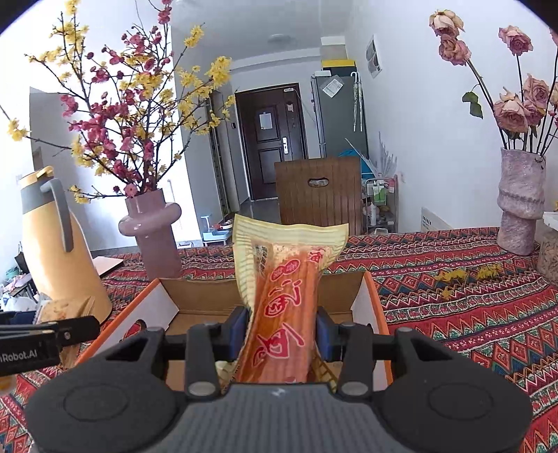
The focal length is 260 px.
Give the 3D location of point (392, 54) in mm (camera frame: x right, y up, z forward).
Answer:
(768, 1345, 1255)

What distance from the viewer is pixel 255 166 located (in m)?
4.642

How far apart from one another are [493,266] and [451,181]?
80.0 centimetres

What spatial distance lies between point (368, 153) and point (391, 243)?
253.7 cm

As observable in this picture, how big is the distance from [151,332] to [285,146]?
15.818ft

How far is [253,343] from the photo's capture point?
0.370 ft

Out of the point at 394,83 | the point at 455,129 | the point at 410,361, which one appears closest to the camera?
the point at 410,361

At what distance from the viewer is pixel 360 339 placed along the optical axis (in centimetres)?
8.2

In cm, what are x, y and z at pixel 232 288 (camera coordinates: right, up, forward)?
(-7.0, -5.5, 37.6)

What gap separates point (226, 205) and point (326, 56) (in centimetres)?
269.8

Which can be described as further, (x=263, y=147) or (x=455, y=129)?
(x=263, y=147)

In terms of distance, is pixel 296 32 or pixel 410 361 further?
pixel 296 32

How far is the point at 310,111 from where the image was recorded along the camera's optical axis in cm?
397.5

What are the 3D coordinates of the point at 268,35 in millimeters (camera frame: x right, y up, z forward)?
(-160, 3073, 2736)

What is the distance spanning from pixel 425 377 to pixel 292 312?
7.9 centimetres

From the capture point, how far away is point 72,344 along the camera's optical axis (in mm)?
112

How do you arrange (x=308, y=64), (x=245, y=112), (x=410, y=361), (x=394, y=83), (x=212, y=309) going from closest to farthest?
(x=410, y=361) < (x=212, y=309) < (x=394, y=83) < (x=308, y=64) < (x=245, y=112)

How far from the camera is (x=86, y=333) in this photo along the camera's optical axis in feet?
0.421

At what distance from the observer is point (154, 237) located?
506 mm

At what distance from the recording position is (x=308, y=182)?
3.737 feet

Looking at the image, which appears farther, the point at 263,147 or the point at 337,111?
the point at 263,147

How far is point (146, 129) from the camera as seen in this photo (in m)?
0.430

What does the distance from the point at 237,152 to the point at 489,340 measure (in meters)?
4.382
